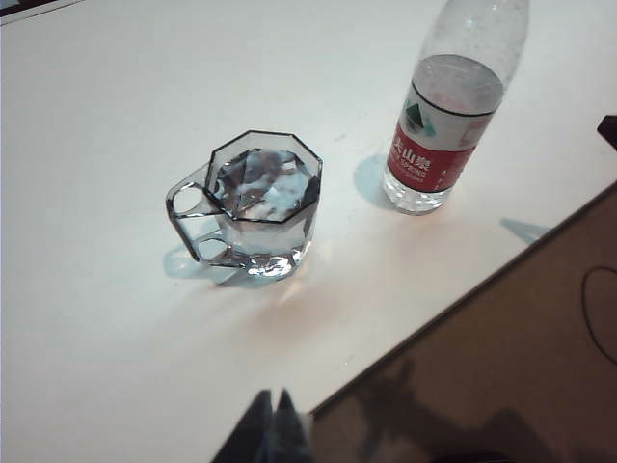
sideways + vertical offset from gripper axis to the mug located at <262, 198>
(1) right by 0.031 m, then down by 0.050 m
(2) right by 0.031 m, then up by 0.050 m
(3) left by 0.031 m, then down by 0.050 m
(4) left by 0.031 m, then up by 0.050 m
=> 3
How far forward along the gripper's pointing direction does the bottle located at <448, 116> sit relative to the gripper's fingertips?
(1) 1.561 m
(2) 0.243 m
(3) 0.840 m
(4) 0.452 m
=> 2
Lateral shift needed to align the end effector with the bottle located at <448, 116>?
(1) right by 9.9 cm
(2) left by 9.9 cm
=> 1
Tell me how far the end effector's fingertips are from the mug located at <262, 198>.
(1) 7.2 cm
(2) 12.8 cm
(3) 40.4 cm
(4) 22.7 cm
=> 4
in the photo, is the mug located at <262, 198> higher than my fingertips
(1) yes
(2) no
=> 1
